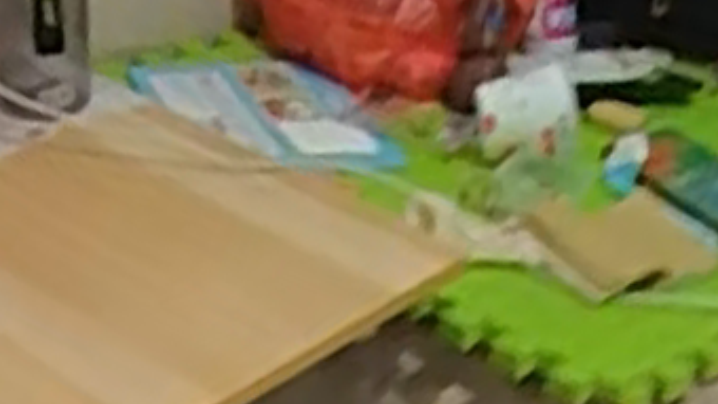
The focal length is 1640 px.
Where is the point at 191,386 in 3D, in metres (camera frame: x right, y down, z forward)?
(-0.100, 0.110, 0.977)

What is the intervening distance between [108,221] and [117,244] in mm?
34

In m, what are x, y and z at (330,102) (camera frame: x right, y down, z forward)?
(-0.025, -0.087, 1.434)

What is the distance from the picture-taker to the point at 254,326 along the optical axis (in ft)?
3.336

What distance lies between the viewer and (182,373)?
0.993m

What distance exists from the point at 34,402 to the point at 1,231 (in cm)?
23.7

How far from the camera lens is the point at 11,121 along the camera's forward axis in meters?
1.277

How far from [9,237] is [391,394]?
29.6cm

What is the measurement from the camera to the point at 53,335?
3.386 feet

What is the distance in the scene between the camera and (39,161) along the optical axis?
1.245 metres

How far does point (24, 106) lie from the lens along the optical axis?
127.0 cm

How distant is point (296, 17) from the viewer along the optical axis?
1561mm

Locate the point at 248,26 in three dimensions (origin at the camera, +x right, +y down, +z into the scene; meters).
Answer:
(-0.108, -0.170, 1.599)

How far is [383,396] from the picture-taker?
120.0 cm

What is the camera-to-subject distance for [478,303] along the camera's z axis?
45.82 inches

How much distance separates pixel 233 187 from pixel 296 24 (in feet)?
1.227
